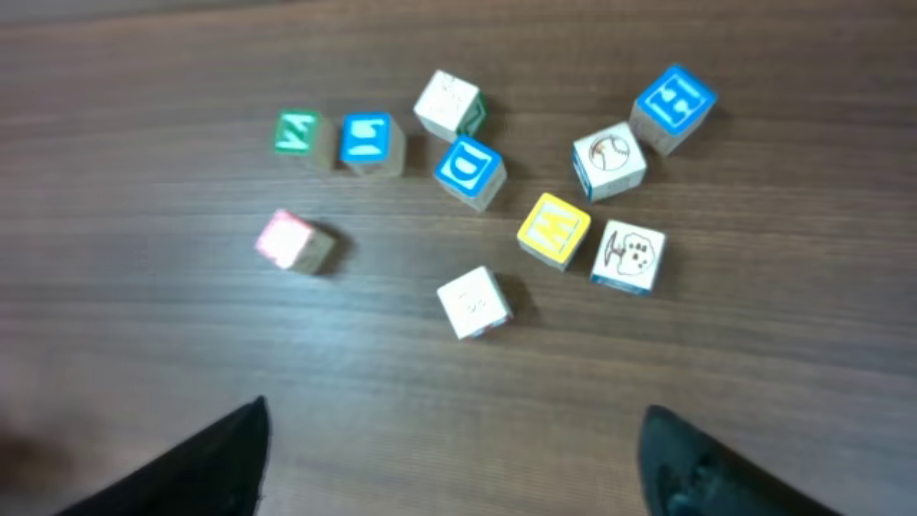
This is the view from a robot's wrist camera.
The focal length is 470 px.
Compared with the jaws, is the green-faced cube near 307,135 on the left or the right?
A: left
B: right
A: left
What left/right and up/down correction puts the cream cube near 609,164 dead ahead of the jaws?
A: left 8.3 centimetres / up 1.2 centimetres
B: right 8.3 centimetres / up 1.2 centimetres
B: right 8.3 centimetres / up 1.2 centimetres
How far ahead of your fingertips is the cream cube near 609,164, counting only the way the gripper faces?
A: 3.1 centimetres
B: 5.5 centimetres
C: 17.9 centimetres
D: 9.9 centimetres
C: 17.9 centimetres
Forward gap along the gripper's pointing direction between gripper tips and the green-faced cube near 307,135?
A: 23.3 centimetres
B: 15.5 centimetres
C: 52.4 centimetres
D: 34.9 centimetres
A: 23.3 centimetres
